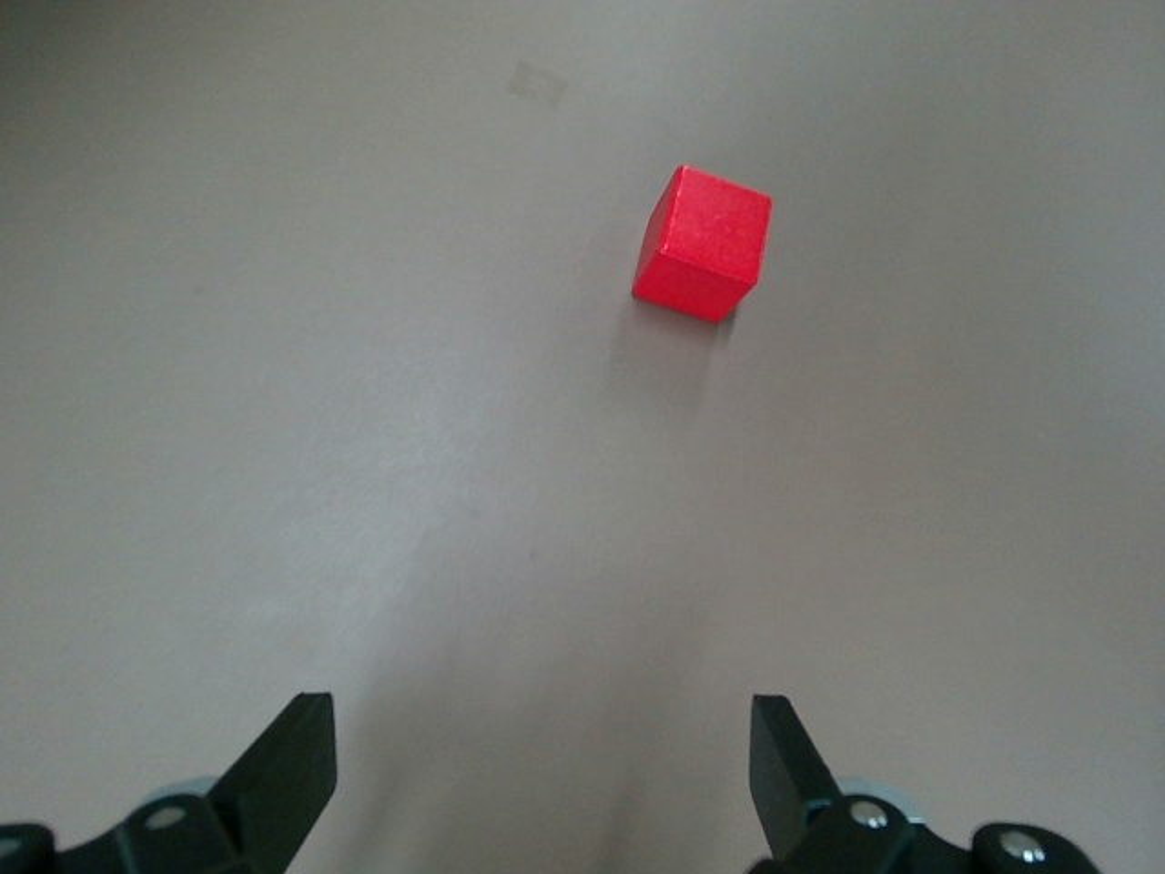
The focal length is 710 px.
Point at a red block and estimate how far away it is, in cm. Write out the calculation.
Position in the image: (701, 255)
Endpoints: (683, 312), (726, 181)
Apparent span = sqrt((726 - 683)^2 + (312 - 181)^2) = 138 px
Real span ≈ 6.5 cm
Distance = focal length * real span / apparent span = 710 * 6.5 / 138 = 33.4 cm
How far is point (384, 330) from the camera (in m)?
0.325
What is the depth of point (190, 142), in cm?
32.7
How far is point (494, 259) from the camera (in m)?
0.347
